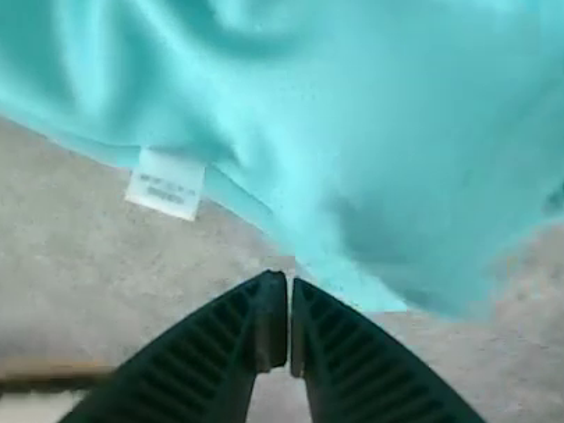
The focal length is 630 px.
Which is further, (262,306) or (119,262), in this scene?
(119,262)

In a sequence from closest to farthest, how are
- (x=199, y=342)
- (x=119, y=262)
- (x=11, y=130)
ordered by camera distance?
(x=199, y=342) < (x=11, y=130) < (x=119, y=262)

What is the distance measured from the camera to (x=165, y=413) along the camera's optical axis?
0.306 feet

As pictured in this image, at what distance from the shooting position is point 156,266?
20.1 centimetres

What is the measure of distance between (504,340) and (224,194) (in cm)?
9.9

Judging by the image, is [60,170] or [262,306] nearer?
[262,306]

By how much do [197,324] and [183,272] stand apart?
3.38 inches

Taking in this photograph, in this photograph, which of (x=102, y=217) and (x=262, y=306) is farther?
(x=102, y=217)

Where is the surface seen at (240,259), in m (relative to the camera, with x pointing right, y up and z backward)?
(-0.012, -0.014, -0.191)

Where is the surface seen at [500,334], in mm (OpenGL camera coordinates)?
(67, -38, -189)

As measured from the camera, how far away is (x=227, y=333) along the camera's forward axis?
114mm

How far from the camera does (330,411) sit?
95 mm

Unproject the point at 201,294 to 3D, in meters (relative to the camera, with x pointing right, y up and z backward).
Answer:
(-0.026, -0.027, -0.206)

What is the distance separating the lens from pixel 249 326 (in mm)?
117

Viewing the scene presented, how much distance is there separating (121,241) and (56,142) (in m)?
0.038

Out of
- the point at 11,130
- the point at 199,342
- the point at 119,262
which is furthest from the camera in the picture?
the point at 119,262

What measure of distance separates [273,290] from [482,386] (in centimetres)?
11.2

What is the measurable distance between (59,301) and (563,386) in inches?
6.70

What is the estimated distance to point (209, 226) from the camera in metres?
0.184

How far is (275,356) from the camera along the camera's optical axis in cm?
12.6

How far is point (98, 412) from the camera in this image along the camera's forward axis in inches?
3.61

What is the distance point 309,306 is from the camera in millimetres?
124

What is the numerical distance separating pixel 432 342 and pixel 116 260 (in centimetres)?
10.3
